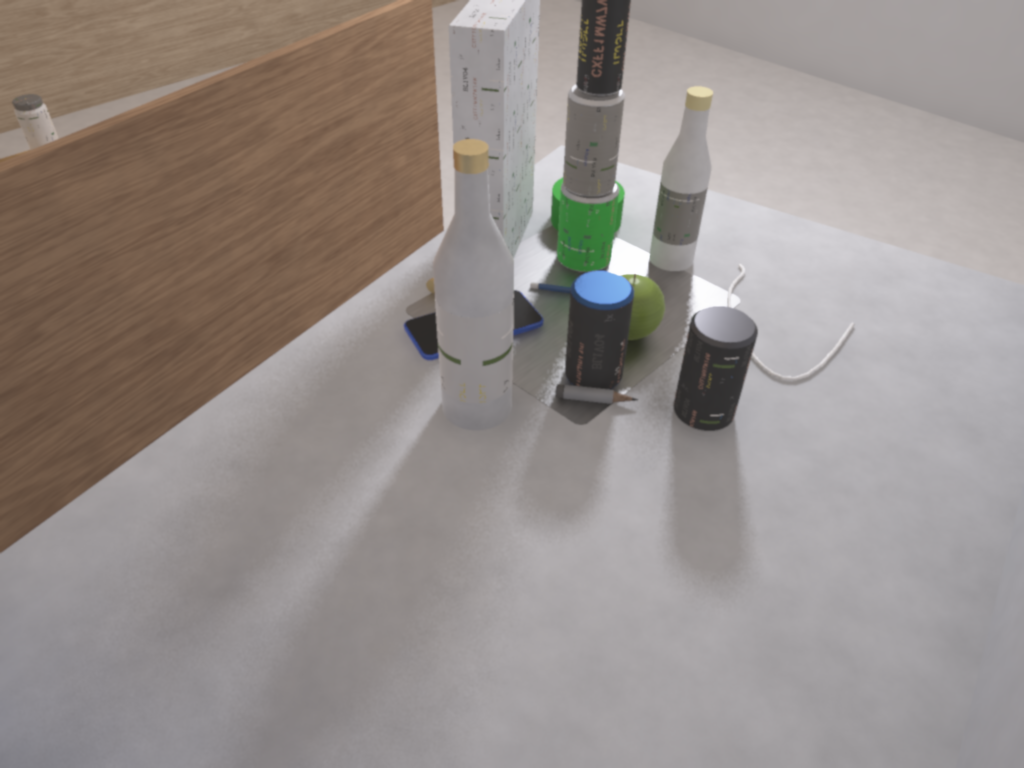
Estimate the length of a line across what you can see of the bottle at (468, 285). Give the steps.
True span ≈ 7.3 cm
Opposite edges: (434, 285), (513, 285)
Span in the image = 513 - 434 = 79 px
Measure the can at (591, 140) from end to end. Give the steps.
True span ≈ 12.0 cm
Opposite edges: (585, 196), (596, 97)
Span in the image = √((596 - 585)² + (196 - 97)²) = 100 px
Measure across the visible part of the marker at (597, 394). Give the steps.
True span ≈ 8.8 cm
Opposite edges: (556, 390), (637, 399)
Span in the image = √((637 - 556)² + (399 - 390)²) = 81 px
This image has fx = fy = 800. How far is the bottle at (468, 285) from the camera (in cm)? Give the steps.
Distance from the camera = focal length × true span / span in the image = 800 × 7.3 / 79 = 73.9 cm
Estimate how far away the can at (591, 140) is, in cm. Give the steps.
Distance from the camera = focal length × true span / span in the image = 800 × 12.0 / 100 = 96.0 cm
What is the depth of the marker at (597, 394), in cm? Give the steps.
Distance from the camera = focal length × true span / span in the image = 800 × 8.8 / 81 = 86.9 cm
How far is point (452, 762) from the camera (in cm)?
58.9
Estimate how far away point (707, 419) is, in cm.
82.8
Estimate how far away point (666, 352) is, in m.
0.94
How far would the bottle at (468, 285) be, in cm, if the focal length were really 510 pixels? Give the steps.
Distance from the camera = focal length × true span / span in the image = 510 × 7.3 / 79 = 47.1 cm
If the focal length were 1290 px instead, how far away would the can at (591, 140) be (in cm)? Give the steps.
Distance from the camera = focal length × true span / span in the image = 1290 × 12.0 / 100 = 154.8 cm
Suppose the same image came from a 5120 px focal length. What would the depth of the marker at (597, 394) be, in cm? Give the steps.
Distance from the camera = focal length × true span / span in the image = 5120 × 8.8 / 81 = 556.2 cm
